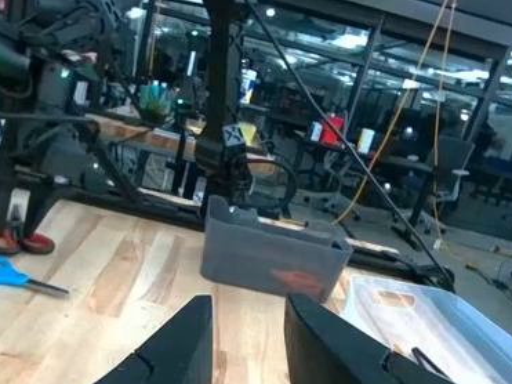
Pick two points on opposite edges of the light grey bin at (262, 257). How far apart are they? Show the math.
Actual span ~ 17.9 cm
Edges: (206, 236), (341, 270)
Apparent span = sqrt((341 - 206)**2 + (270 - 236)**2) = 139 px
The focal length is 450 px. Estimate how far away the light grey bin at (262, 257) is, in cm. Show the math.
Depth = focal length * actual span / apparent span = 450 * 17.9 / 139 = 57.9 cm
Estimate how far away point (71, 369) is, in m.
0.36
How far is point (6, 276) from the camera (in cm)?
46.9
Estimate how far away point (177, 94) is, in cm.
189.4
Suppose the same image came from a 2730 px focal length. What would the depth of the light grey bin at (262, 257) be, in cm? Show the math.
Depth = focal length * actual span / apparent span = 2730 * 17.9 / 139 = 351.6 cm
